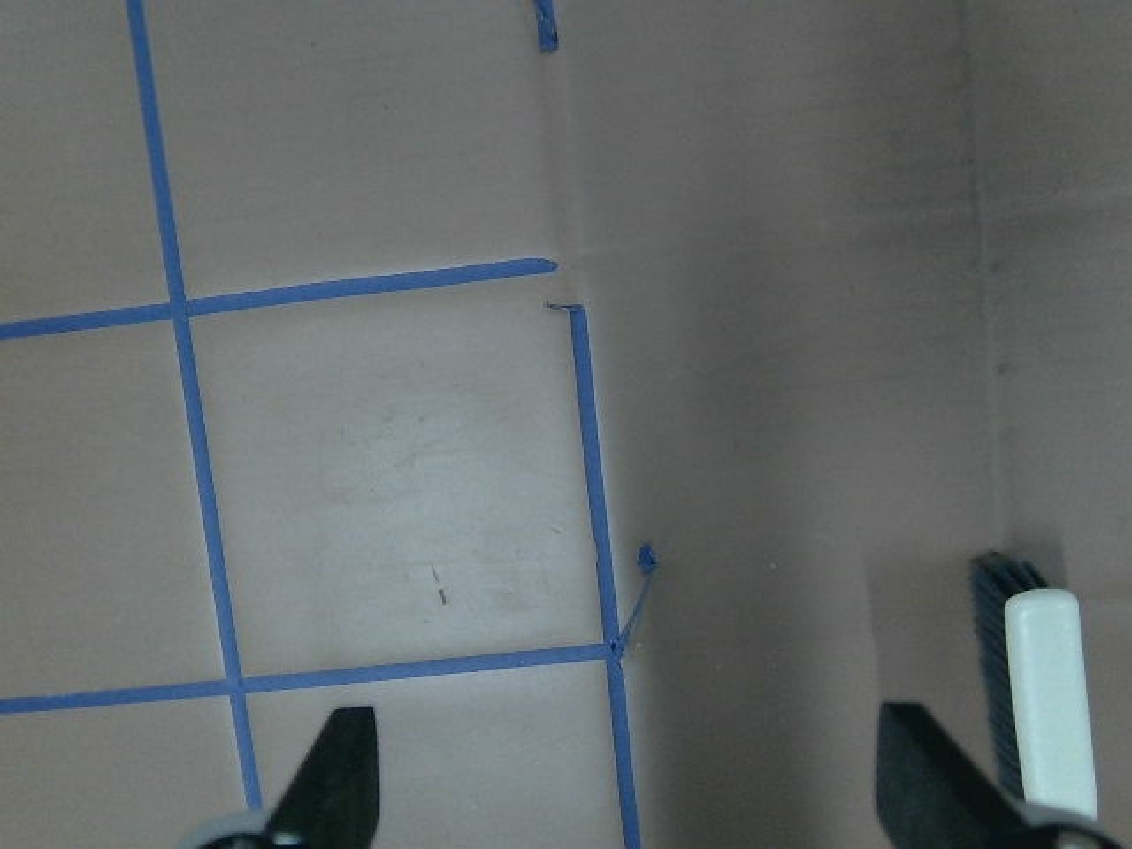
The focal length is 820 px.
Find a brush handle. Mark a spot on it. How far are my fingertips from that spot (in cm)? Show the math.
Where the fingertips would meet: pixel (634, 722), depth ≈ 16.0 cm
Brush handle: pixel (1044, 618), depth ≈ 44.1 cm
Forward = object depth − fingertip depth = 44.1 − 16.0 = 28.1 cm
Right of the fingertips ≈ 24.3 cm
Down from the fingertips ≈ 4.5 cm
Straight-line distance = √(forward² + right² + down²) = √(28.1² + 24.3² + 4.5²) = 37.4 cm
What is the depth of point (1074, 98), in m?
0.47
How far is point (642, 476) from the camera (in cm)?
49.9
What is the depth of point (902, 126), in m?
0.47
